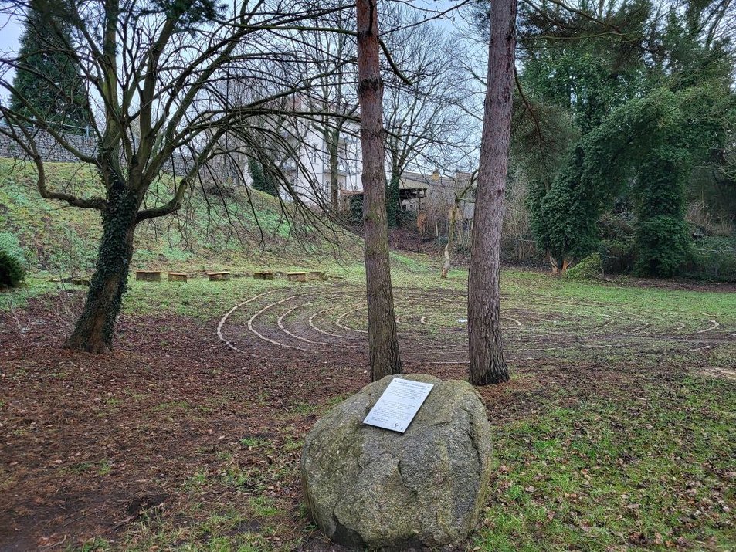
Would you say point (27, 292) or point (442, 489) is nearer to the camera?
point (442, 489)

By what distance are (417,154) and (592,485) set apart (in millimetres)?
4587

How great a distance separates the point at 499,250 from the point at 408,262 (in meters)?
18.6

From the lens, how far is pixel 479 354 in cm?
576

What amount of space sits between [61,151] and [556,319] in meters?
21.5

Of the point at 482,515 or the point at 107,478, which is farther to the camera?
the point at 107,478

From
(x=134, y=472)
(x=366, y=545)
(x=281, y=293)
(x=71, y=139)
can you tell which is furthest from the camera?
(x=71, y=139)

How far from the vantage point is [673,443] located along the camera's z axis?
13.4 ft

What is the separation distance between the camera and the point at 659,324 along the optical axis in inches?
439

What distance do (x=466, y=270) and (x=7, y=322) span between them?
63.7 ft

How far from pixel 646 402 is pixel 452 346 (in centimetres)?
426

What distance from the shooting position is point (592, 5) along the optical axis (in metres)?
11.0

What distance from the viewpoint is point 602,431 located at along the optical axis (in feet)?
14.3

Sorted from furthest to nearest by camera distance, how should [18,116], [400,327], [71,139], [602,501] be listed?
[71,139], [400,327], [18,116], [602,501]

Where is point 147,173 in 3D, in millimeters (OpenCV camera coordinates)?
(-3431, -1596, 7461)

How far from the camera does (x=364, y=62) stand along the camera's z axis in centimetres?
529

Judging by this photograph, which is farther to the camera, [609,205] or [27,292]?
[609,205]

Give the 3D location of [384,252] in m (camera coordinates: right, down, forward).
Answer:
(0.19, -0.27, 5.45)

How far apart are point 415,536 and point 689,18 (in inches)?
309

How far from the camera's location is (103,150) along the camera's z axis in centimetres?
714

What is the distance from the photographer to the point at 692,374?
20.3ft

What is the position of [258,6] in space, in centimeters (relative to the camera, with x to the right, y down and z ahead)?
(-146, -360, 641)

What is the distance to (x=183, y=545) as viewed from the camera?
9.58 ft
